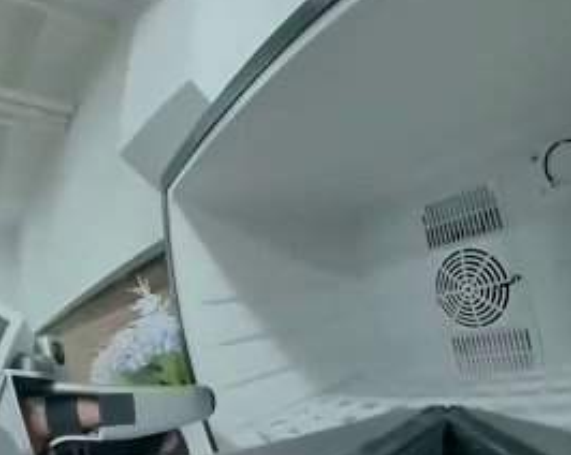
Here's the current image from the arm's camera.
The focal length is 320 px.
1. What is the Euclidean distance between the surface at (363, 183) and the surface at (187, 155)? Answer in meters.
I get 0.162 meters.
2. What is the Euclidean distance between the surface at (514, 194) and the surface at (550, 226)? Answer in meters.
I get 0.045 meters.
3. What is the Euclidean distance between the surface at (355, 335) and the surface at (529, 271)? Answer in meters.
I get 0.224 meters.
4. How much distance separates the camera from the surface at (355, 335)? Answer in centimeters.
I'd estimate 38.0 centimeters.
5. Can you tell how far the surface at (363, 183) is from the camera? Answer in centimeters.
Depth: 32.5 centimeters.
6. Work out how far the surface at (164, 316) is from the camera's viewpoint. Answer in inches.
It's roughly 13.0 inches from the lens.
